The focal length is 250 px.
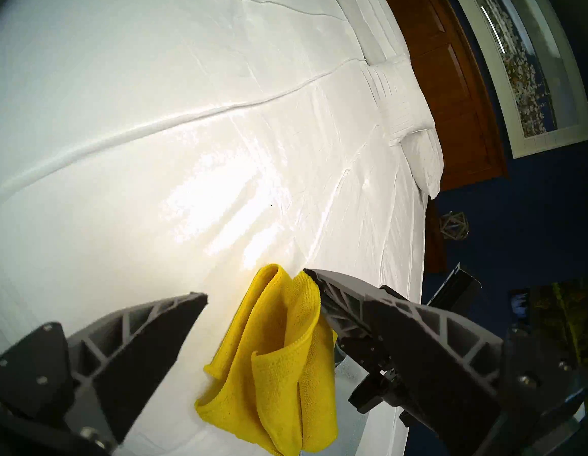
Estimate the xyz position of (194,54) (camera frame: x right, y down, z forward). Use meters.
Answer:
(-0.103, -0.182, 0.233)

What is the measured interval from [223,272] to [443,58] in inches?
76.71

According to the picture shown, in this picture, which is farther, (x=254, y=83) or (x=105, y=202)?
(x=254, y=83)

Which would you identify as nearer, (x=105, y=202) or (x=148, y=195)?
(x=105, y=202)

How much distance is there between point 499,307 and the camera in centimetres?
139.1

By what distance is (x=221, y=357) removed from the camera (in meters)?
0.182

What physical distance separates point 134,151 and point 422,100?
1.239 m

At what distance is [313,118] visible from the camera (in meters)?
0.487

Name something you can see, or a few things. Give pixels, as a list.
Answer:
- yellow towel [279, 367]

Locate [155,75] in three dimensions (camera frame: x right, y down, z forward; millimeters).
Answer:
(-117, -130, 188)

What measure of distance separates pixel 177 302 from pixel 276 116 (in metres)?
0.330

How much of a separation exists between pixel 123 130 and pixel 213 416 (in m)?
0.213

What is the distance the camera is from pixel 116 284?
0.138 m

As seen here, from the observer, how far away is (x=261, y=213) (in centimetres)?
26.2

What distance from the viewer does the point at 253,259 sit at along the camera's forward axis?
236 millimetres

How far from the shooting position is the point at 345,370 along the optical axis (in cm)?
34.0

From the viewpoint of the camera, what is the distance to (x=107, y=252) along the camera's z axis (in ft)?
0.448

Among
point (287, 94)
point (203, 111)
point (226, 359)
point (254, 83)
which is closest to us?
point (226, 359)
